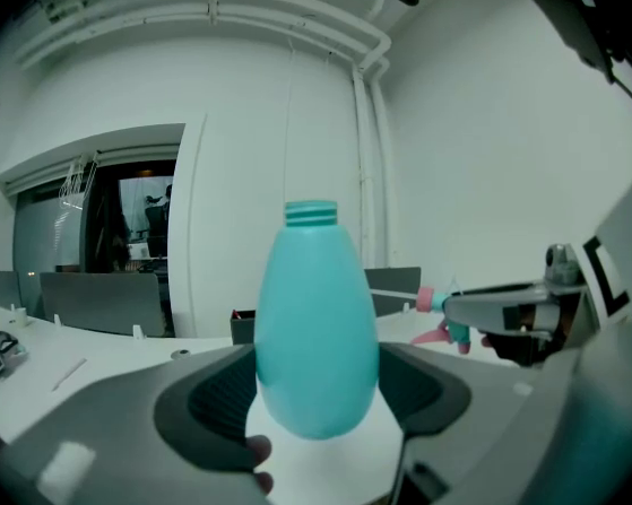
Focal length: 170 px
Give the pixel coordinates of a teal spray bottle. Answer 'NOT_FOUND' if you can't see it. column 317, row 333
